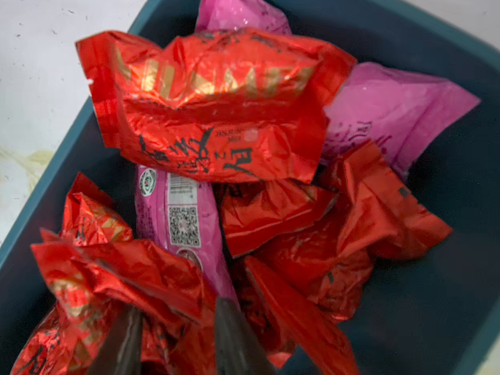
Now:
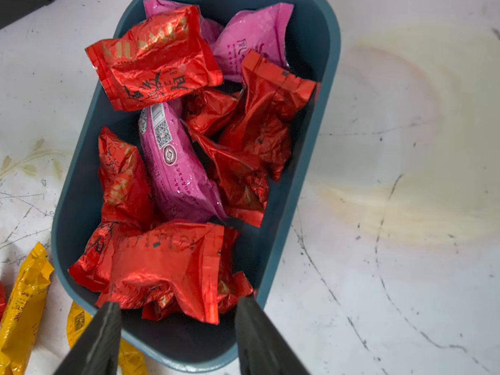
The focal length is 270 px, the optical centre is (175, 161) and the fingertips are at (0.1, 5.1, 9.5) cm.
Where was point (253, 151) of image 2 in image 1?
[317, 291]
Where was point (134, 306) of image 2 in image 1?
out of view
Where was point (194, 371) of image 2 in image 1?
out of view
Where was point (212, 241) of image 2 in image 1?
out of view
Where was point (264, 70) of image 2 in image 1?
[378, 179]
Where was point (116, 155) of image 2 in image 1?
[93, 240]
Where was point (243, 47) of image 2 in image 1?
[362, 133]
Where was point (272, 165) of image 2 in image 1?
[335, 314]
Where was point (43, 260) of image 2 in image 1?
out of view
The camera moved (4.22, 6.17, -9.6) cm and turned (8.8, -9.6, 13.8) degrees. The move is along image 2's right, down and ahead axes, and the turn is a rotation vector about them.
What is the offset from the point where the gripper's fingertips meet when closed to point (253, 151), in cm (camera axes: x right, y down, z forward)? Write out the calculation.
Same point in image 1: (317, 291)
Lens distortion: small
Corrected for the turn = (317, 291) rotated by (-8.8, 9.6, -13.8) degrees = (438, 314)
Shift in x = 438 - 253 = 185 px
Pixels from centre = 438 - 175 = 263 px
Depth = (focal length × move right - pixels from centre × move ahead) / shift = (270 × 4.22 - 263 × (-9.6)) / 185 = (1139.4 - (-2524.8)) / 185 = 3664.2 / 185 = 19.8 cm
Right of the camera = (x - centre x) × depth / focal length = (253 - 175) × 19.8 / 270 = 5.7 cm
Down from the camera = (y - centre y) × depth / focal length = (151 - 161) × 19.8 / 270 = -0.7 cm
From the fingertips = (right, down, depth) - fingertips = (5.7, -0.7, 19.8) - (0.1, 5.1, 9.5) = (5.6, -5.8, 10.3) cm
Between the fingers? no
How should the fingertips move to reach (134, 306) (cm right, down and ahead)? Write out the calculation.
Same point in image 1: out of view, so can't triangulate
Estimated depth ≈ 18.4 cm
Right of the camera ≈ -2.8 cm
Down from the camera ≈ 9.2 cm
From the fingertips = (right, down, depth) - fingertips = (-2.8, 9.2, 18.4) - (0.1, 5.1, 9.5) = (-2.9, 4.1, 8.9) cm
Between the fingers? no
